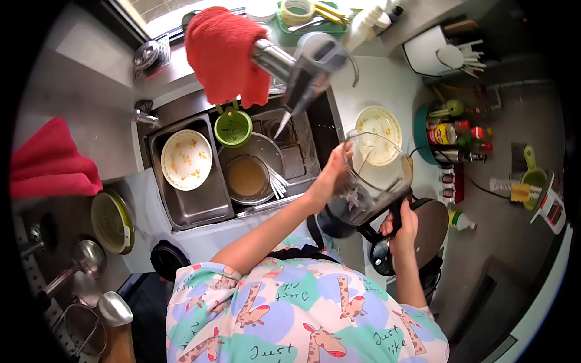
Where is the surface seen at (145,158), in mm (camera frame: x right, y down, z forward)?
(-505, -76, 475)

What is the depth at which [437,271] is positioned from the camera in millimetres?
730

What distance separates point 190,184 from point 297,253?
43.3 centimetres

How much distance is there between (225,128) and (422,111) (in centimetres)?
75.3

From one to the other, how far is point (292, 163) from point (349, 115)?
309 millimetres

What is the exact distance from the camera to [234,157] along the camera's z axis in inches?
25.66

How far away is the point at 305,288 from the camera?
9.83 inches

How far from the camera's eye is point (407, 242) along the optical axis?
0.30 metres

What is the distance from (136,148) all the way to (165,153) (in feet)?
0.39

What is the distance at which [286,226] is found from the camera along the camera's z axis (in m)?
0.35

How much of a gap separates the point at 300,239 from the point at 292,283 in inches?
9.21

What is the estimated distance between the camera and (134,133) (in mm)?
451

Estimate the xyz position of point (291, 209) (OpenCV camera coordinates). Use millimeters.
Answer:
(-7, 54, 348)

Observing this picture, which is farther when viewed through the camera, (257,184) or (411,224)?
(257,184)

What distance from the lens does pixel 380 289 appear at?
0.860 feet

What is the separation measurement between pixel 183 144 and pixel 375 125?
0.68 m

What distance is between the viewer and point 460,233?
88.7 cm

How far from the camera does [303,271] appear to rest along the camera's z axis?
300 mm

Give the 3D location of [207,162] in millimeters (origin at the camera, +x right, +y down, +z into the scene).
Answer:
(-300, -61, 583)
